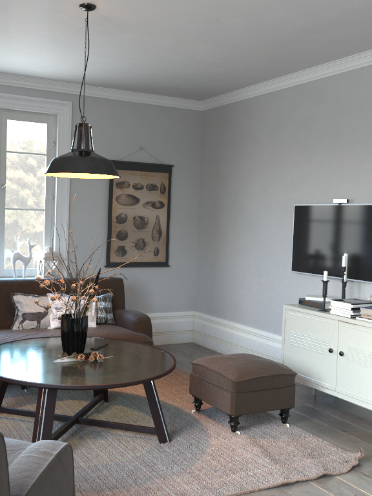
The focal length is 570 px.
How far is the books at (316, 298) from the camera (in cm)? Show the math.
Endpoints: (304, 297), (332, 299)
Real span ≈ 21.8 cm
Span in the image = sqrt((332 - 304)^2 + (299 - 297)^2) = 28 px
Depth = focal length * real span / span in the image = 570 * 21.8 / 28 = 443.8 cm
